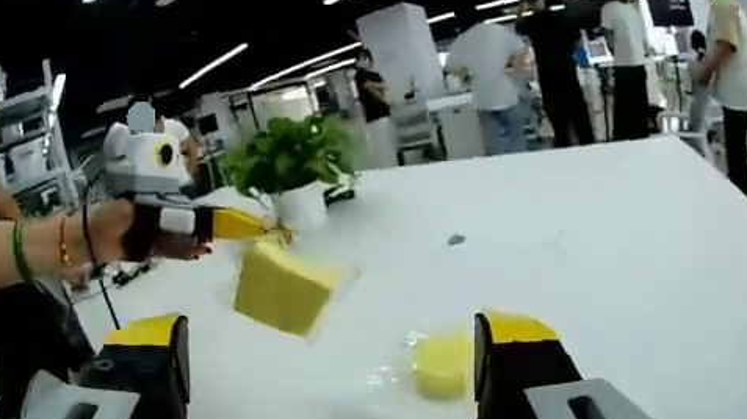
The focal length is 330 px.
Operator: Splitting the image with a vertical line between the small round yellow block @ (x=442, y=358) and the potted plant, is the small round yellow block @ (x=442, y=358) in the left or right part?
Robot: right
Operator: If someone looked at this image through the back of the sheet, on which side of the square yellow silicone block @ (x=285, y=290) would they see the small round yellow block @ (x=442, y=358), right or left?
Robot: left
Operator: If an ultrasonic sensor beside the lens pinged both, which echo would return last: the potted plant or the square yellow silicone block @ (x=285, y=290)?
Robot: the potted plant
